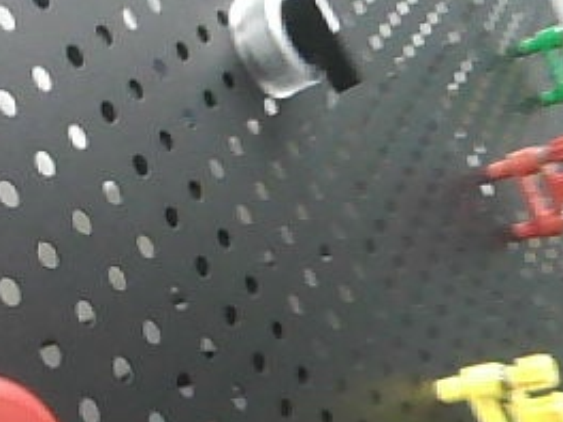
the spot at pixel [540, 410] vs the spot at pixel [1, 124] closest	The spot at pixel [1, 124]
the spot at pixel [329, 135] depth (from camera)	39 cm
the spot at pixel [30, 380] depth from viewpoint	22 cm
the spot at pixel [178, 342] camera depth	27 cm
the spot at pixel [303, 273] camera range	34 cm
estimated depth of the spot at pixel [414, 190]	44 cm
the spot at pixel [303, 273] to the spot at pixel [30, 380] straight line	13 cm
